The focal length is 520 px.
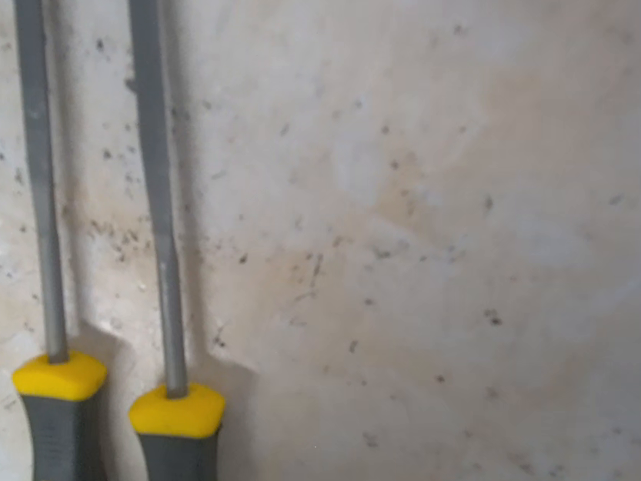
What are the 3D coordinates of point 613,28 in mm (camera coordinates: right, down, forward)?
(34, -23, 77)

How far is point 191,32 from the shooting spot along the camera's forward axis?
8.1 cm

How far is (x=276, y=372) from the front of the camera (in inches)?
3.48

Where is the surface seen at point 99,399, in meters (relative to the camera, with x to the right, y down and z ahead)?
(-0.042, 0.028, 0.091)

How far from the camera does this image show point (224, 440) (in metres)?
0.092

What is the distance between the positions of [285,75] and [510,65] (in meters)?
0.030

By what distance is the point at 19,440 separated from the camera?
97mm

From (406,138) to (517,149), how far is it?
0.014 m

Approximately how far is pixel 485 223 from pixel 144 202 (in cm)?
5.3

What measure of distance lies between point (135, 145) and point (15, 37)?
0.082 feet

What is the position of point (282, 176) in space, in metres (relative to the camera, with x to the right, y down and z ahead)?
(-0.007, -0.009, 0.083)

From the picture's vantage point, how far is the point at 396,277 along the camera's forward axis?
0.084 m

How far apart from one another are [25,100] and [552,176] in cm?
8.1

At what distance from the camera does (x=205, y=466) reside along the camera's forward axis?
84 millimetres

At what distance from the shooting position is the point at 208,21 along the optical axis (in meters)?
0.081

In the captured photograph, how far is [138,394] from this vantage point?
0.301 feet

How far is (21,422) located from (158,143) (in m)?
0.063

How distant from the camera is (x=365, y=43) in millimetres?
79
